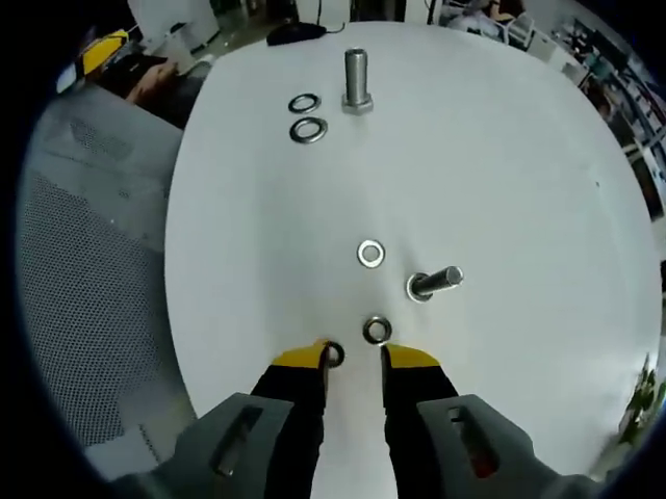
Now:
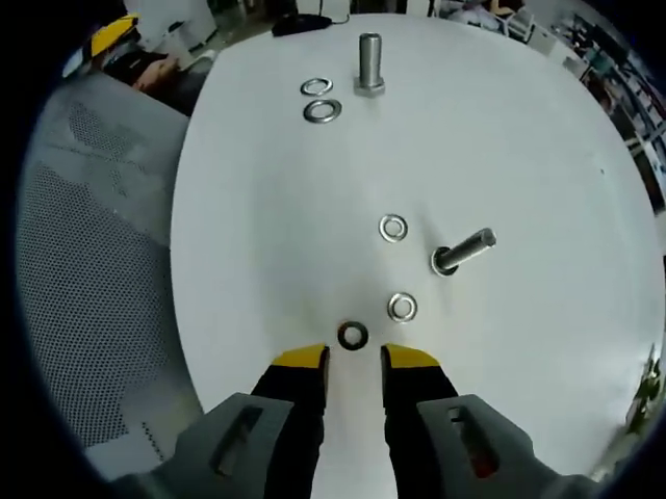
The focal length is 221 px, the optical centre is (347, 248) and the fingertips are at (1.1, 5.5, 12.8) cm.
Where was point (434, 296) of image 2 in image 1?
[411, 318]
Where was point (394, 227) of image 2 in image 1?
[373, 252]
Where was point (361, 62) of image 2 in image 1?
[347, 79]
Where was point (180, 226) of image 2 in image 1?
[174, 237]
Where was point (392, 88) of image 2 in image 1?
[381, 105]
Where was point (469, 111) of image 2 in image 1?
[459, 127]
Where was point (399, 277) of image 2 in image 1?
[376, 300]
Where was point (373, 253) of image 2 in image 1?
[351, 277]
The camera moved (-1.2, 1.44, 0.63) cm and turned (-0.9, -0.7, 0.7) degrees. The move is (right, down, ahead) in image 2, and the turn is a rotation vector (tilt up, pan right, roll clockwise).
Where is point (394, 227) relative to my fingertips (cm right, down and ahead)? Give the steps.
In image 1: (373, 252)
Lens distortion: small
Without the rotation = (373, 252) rotated by (0.9, 0.7, -0.7) degrees = (376, 248)
Shift in y = 248 - 227 = 21 px
Pixels from centre = 248 - 248 = 0 px
Depth = (focal length * move down - pixels from centre * move ahead) / shift = (221 * 1.44 - 0 * 0.63) / 21 = (318.24 - 0) / 21 = 318.24 / 21 = 15.2 cm
Right of the camera = (x - centre x) * depth / focal length = (394 - 347) * 15.2 / 221 = 3.2 cm
Down from the camera = (y - centre y) * depth / focal length = (227 - 248) * 15.2 / 221 = -1.4 cm
From the fingertips = (right, down, depth) - fingertips = (3.2, -1.4, 15.2) - (1.1, 5.5, 12.8) = (2.1, -6.9, 2.4) cm
Between the fingers? no
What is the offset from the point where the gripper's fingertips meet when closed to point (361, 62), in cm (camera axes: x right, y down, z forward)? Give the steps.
In image 1: (347, 79)
Lens distortion: too large to triangulate
Depth: about 14.8 cm
Right of the camera: about 1.3 cm
Down from the camera: about -17.0 cm
From the fingertips = (right, down, depth) - fingertips = (1.3, -17.0, 14.8) - (1.1, 5.5, 12.8) = (0.2, -22.5, 2.0) cm
Between the fingers? no
